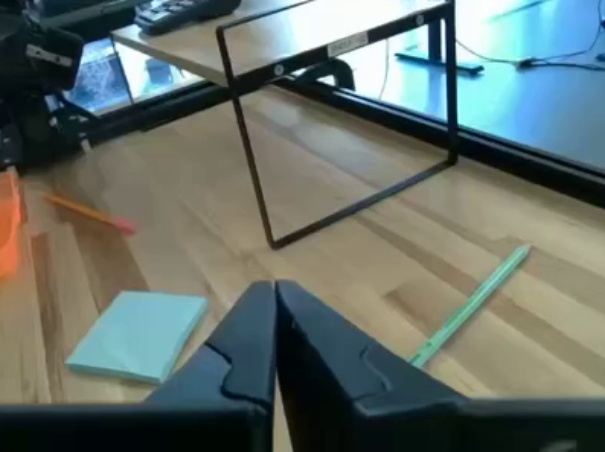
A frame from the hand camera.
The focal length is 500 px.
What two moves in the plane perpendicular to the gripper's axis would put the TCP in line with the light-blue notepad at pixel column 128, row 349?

Left: 8.2cm / down: 15.2cm

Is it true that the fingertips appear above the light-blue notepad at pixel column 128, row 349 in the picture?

Yes

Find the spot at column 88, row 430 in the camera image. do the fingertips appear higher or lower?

Higher

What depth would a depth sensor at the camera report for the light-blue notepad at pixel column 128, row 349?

34.4cm

